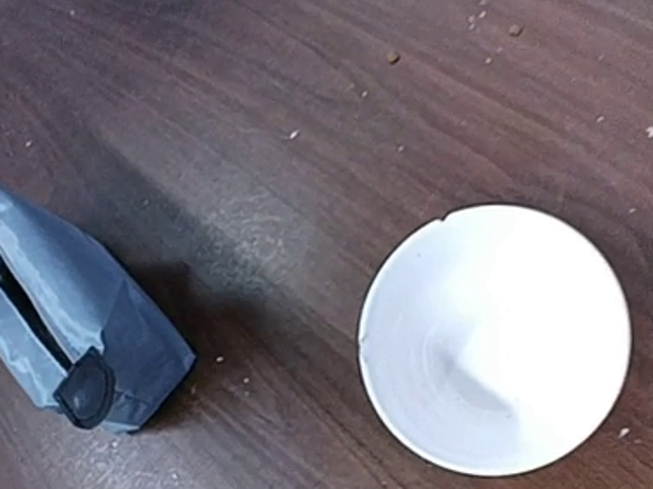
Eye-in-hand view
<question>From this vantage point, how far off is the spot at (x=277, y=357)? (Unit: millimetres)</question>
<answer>I'd estimate 331mm.</answer>
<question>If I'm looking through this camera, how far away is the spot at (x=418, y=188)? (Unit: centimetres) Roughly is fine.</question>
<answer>About 34cm from the camera.</answer>
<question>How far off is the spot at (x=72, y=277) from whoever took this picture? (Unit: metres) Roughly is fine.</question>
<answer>Roughly 0.28m.</answer>
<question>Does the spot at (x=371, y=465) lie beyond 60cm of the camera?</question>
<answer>nope</answer>
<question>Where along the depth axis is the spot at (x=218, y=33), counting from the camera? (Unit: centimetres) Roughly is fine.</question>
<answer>The depth is 44cm.</answer>
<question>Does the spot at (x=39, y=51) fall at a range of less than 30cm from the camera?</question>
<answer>nope</answer>
